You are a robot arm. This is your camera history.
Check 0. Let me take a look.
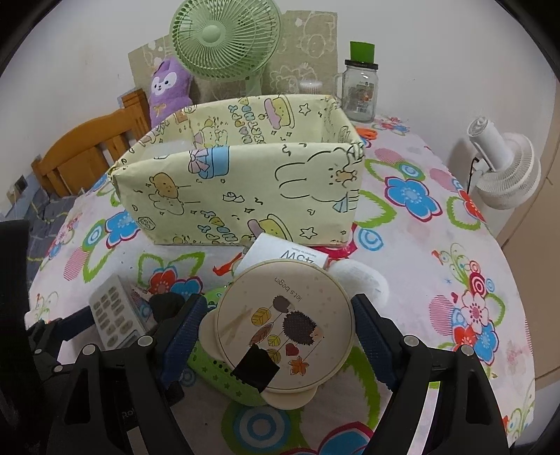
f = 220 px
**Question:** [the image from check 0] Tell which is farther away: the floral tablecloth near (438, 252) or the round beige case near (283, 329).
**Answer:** The floral tablecloth.

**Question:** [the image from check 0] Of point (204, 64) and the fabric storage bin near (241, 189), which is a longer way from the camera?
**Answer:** Point (204, 64).

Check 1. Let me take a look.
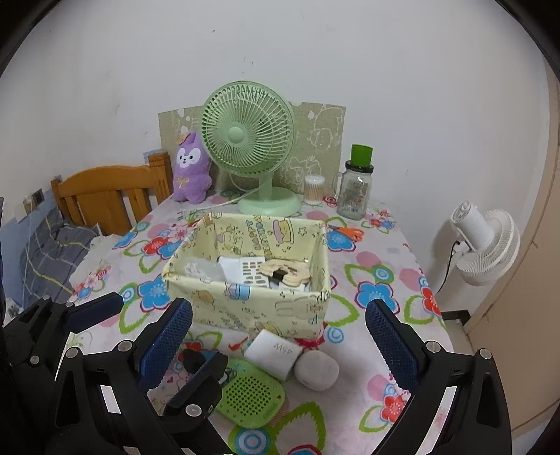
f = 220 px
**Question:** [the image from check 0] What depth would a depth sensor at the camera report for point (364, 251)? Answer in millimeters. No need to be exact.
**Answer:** Roughly 184 millimeters.

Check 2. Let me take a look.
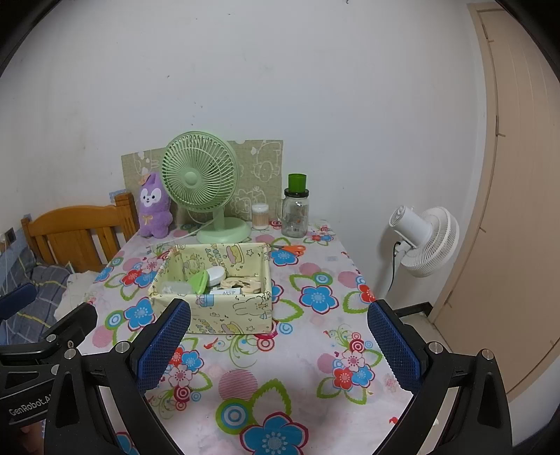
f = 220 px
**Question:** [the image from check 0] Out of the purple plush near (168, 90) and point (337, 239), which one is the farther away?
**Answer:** The purple plush near (168, 90).

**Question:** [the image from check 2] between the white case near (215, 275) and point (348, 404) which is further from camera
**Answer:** The white case near (215, 275).

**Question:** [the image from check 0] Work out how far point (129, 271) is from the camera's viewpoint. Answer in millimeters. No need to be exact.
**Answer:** Roughly 187 millimeters.

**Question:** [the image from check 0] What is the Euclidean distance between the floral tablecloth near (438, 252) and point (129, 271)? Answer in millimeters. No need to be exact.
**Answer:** Roughly 319 millimeters.

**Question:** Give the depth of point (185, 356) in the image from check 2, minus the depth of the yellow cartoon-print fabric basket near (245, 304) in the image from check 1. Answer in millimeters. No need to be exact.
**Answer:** 67 millimeters.

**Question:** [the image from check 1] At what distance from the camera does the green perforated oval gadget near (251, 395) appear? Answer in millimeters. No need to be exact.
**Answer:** Roughly 200 millimeters.

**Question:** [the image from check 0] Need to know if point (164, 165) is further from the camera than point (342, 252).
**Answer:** No.

